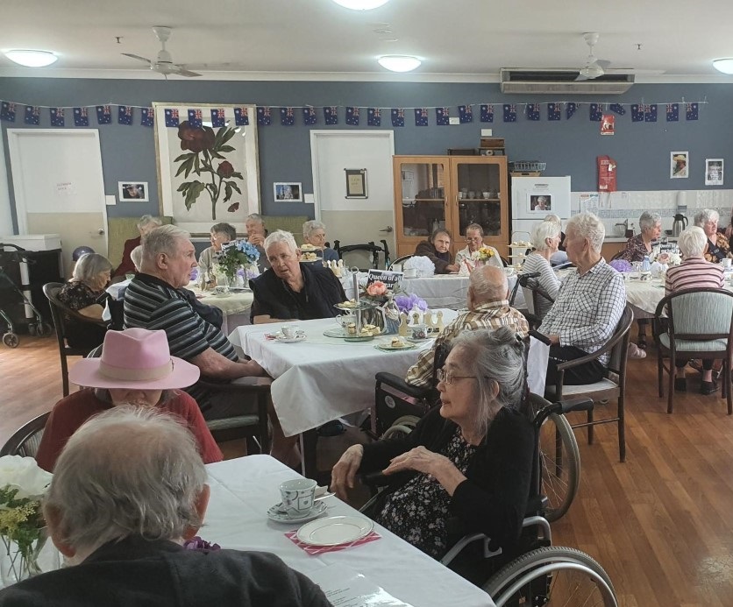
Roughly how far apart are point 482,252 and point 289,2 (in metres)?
2.68

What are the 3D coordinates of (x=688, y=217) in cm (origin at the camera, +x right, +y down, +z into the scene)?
(453, -121, 927)

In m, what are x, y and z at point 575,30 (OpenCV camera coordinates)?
(2.06, -2.69, 6.49)

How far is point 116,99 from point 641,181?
712 centimetres

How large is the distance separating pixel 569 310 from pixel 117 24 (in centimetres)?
489

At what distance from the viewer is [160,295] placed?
296 cm

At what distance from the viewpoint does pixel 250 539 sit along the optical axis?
1.45 meters

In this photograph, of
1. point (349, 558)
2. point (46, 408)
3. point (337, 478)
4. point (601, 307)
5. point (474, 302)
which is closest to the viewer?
point (349, 558)

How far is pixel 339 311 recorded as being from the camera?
14.2 feet

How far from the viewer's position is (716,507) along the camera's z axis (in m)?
3.00

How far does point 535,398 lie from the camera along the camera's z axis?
2379mm

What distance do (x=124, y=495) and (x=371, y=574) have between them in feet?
1.86

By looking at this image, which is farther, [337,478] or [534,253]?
[534,253]

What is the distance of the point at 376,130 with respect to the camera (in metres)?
8.80

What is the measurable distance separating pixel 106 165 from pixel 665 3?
656 cm

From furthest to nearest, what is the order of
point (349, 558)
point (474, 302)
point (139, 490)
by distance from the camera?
point (474, 302)
point (349, 558)
point (139, 490)

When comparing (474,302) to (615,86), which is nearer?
(474,302)

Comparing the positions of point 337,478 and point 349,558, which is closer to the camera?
point 349,558

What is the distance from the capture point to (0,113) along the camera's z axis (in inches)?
319

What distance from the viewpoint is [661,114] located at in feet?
30.0

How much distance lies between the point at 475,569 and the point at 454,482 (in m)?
0.24

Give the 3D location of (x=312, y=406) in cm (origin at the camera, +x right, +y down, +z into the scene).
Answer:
(-25, 47, 301)

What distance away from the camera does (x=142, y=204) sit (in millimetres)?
8539
